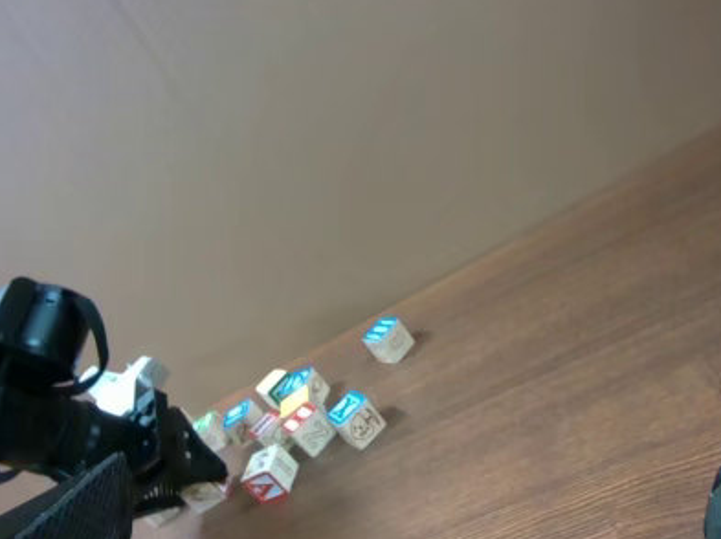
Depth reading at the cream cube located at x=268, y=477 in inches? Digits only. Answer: 18.3
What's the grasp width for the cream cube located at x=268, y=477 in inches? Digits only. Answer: 1.6
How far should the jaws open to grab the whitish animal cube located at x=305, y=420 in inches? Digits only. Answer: 1.4
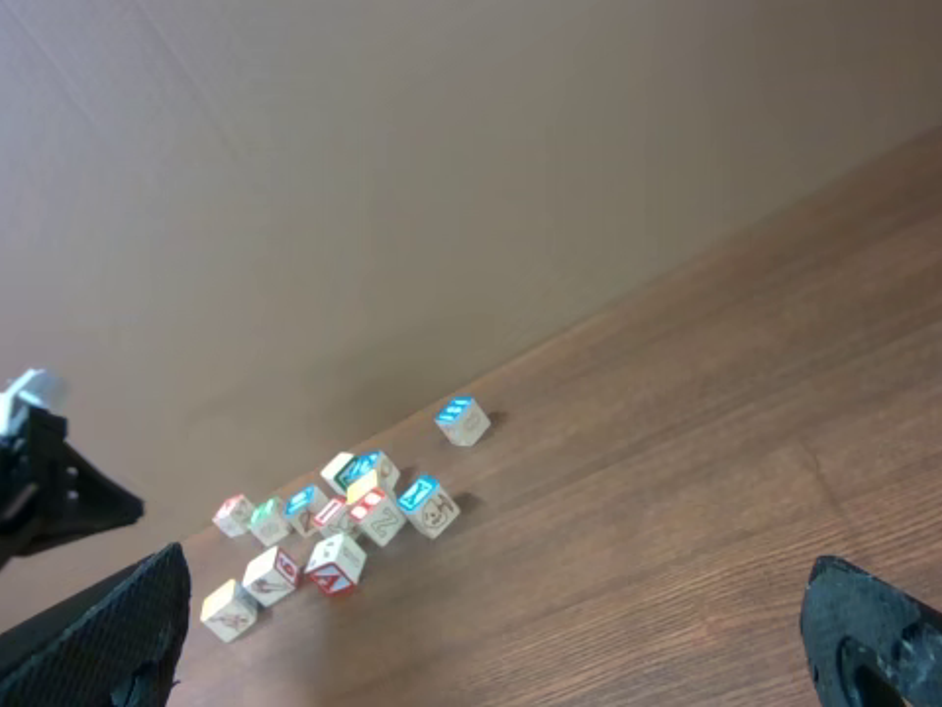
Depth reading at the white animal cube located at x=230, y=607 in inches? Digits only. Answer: 19.9
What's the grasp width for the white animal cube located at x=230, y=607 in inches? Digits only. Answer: 1.5
